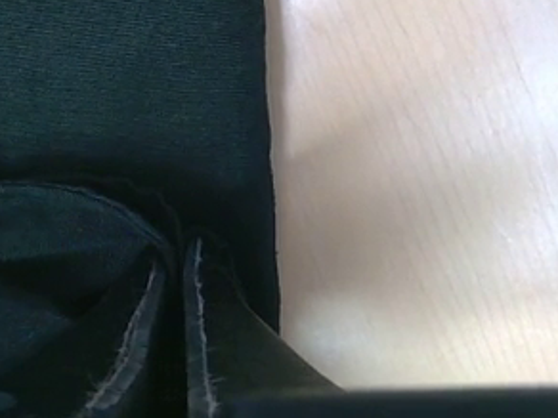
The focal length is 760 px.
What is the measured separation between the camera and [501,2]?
0.402 feet

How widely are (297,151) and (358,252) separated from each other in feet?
0.075

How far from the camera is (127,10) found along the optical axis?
0.128m

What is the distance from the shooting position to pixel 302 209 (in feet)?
0.464

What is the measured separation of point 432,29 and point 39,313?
9.1 cm

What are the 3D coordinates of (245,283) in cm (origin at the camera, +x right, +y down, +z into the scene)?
(-0.7, 1.4, 14.3)

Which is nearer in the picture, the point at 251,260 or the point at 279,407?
the point at 279,407

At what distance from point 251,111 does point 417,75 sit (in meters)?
0.029

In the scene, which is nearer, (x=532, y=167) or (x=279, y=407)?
(x=279, y=407)

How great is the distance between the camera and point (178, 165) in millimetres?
137

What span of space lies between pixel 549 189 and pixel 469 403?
0.106 meters

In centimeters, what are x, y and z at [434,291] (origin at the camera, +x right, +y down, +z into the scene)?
(2.9, 1.5, 14.5)

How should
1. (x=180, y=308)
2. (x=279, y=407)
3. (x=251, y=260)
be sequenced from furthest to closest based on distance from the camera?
1. (x=251, y=260)
2. (x=180, y=308)
3. (x=279, y=407)

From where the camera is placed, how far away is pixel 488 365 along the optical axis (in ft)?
0.490

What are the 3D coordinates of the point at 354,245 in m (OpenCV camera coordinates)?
(0.014, 0.007, 0.143)

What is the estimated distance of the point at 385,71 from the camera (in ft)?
0.425

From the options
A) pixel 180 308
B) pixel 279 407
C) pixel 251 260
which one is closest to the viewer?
pixel 279 407

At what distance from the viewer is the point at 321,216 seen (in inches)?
5.57

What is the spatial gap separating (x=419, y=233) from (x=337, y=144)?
0.022 m

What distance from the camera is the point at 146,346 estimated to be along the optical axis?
0.093 meters

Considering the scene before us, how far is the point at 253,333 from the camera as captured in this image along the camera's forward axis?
9.8cm

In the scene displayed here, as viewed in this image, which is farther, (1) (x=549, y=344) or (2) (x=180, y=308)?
(1) (x=549, y=344)

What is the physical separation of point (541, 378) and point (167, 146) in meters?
0.083
